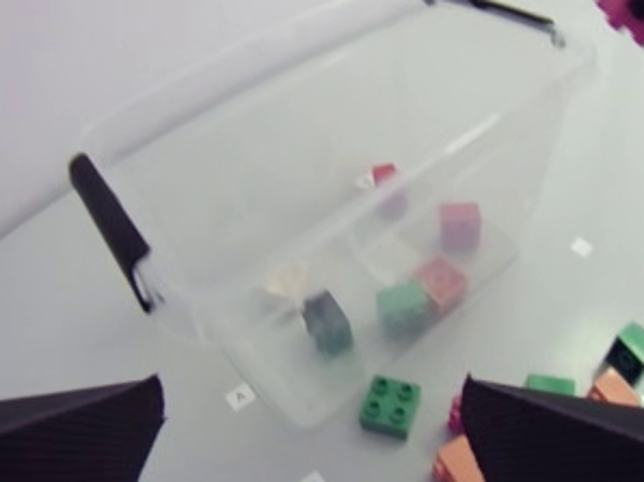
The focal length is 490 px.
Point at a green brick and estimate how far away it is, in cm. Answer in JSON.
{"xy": [390, 398], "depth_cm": 29.4}
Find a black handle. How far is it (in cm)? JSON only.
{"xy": [117, 228], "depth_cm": 19.2}
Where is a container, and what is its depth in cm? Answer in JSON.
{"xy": [294, 178], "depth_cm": 37.8}
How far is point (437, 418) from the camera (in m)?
0.299
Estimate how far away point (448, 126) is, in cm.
39.1
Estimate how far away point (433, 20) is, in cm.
33.2
